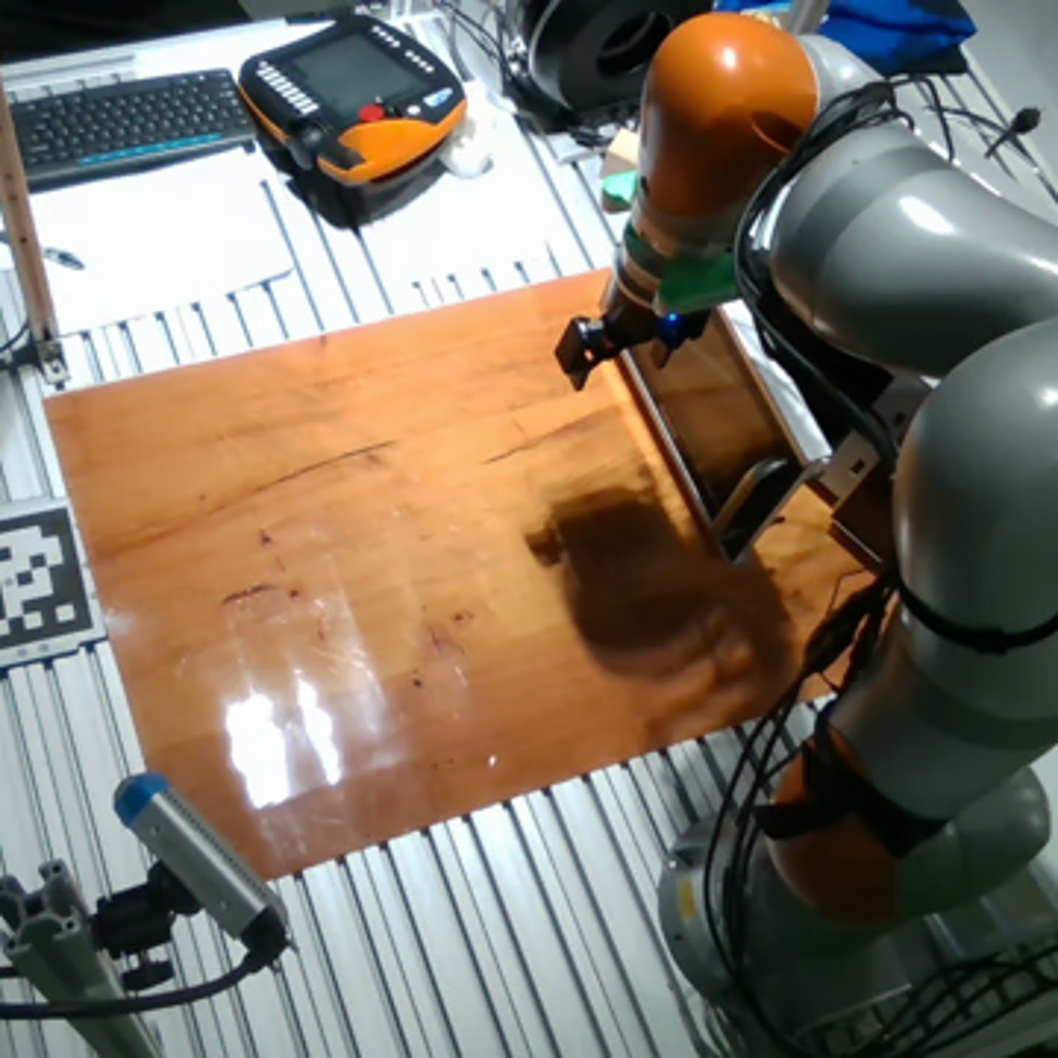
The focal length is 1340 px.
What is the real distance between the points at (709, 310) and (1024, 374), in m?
0.564
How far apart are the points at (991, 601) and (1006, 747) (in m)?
0.148
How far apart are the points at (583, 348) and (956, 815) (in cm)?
54.2
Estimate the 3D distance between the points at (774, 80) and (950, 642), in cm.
41.4
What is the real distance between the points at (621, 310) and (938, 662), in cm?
49.0
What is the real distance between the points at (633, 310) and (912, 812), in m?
0.509
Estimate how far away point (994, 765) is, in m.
0.866
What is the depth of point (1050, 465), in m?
0.691
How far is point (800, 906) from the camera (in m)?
0.973
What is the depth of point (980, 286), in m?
0.808
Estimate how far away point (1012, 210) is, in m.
0.818
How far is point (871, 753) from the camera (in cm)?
91.1
